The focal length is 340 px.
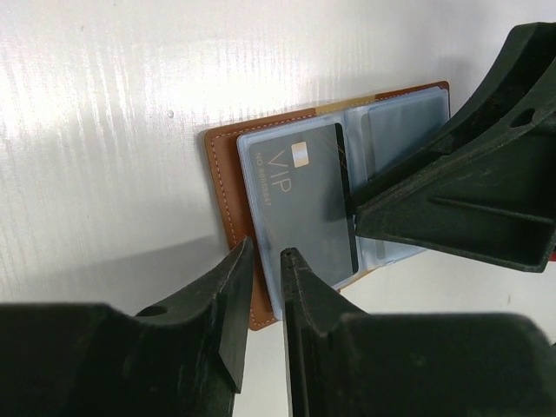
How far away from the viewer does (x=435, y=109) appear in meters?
0.200

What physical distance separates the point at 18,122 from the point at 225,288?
0.095 m

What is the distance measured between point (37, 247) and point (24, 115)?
0.048 m

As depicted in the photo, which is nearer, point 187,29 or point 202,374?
point 202,374

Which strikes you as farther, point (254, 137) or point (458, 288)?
point (458, 288)

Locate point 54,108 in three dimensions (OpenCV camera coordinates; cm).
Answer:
(-8.2, -3.8, 12.1)

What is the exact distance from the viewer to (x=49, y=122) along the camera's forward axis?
122mm

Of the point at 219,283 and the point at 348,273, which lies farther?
the point at 348,273

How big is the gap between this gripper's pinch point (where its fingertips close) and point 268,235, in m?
0.016

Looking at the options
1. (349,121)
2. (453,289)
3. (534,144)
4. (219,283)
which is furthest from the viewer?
(453,289)

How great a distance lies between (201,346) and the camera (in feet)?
0.206

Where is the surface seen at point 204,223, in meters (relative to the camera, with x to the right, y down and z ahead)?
(-0.035, 0.005, 0.156)

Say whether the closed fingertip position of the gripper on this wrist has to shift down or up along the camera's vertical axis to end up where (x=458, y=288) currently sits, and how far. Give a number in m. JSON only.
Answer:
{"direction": "down", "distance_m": 0.041}

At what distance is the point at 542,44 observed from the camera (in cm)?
15.4

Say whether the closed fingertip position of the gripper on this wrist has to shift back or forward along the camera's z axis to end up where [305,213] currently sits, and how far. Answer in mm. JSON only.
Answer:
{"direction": "forward", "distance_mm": 21}

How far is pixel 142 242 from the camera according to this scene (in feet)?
0.474

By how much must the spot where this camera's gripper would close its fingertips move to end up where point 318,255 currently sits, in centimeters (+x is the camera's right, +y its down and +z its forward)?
(2.6, 0.4, 2.9)

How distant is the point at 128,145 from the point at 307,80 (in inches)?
3.58

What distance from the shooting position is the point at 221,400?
0.272 ft

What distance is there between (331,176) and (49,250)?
0.127m

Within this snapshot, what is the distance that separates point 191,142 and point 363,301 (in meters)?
0.143

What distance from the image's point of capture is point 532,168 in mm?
138

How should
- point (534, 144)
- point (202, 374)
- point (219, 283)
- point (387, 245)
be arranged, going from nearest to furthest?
point (202, 374) < point (219, 283) < point (534, 144) < point (387, 245)

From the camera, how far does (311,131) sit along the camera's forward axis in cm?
16.4

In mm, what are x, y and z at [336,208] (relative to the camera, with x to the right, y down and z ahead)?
(30, -2, 179)

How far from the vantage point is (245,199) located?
6.36 inches

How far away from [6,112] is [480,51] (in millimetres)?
268
